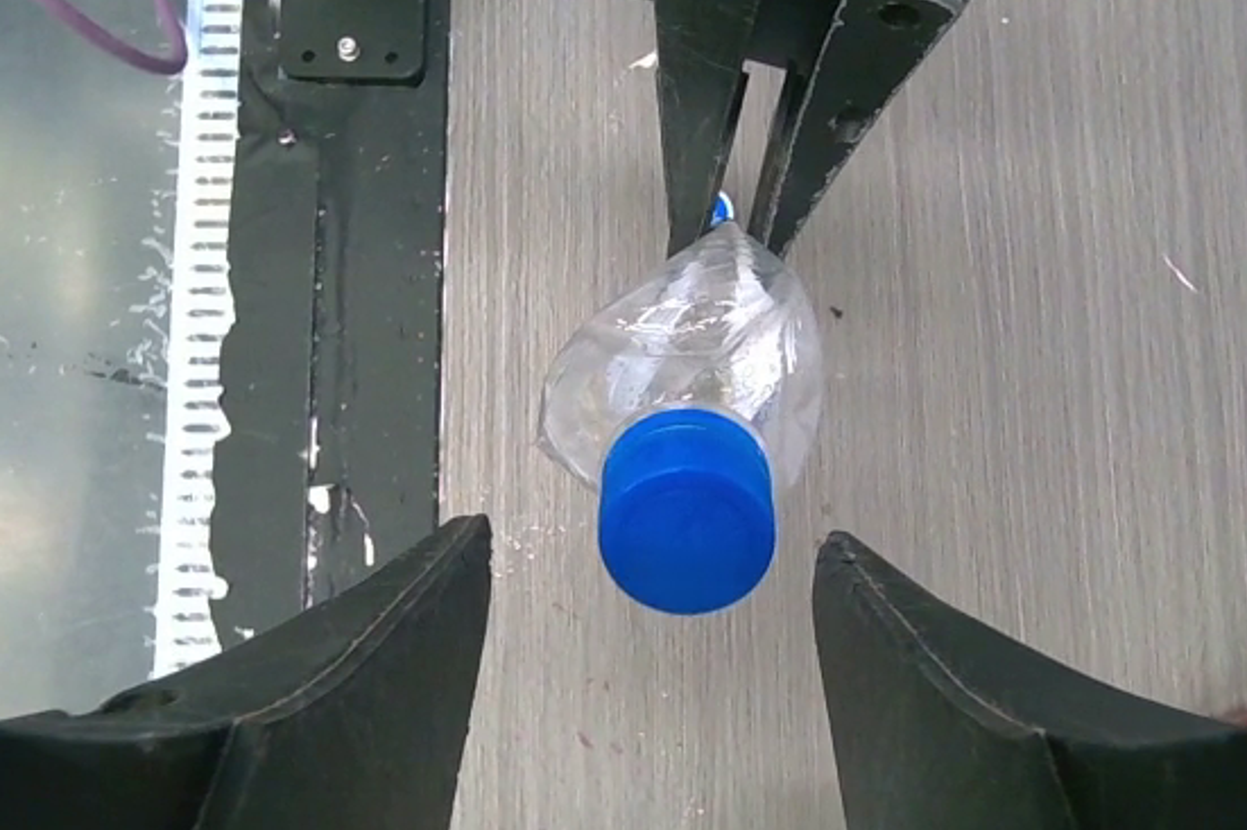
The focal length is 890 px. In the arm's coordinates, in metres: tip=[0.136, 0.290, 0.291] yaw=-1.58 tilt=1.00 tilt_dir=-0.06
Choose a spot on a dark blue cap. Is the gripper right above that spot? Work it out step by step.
Dark blue cap: at (686, 509)
Going straight down, the gripper lands at: (647, 542)
Gap right in the picture: about 0.006 m
Gap up in the picture: about 0.005 m
Picture right, in the arm's axes = (cos(yaw), sin(yaw)) = (cos(-1.58), sin(-1.58)) = (-0.009, -1.000)
Picture up, in the arm's axes = (-sin(yaw), cos(yaw)) = (1.000, -0.009)
Move = gap right * picture right + gap up * picture up = 0.006 * (-0.009, -1.000) + 0.005 * (1.000, -0.009) = (0.005, -0.006) m
Target = tip + move = (0.136, 0.290) + (0.005, -0.006) = (0.141, 0.284) m
Distance to move = sqrt(0.005^2 + (-0.006)^2) = 0.008 m
Lined up (within 0.02 m)? 0.008 < 0.02, so yes
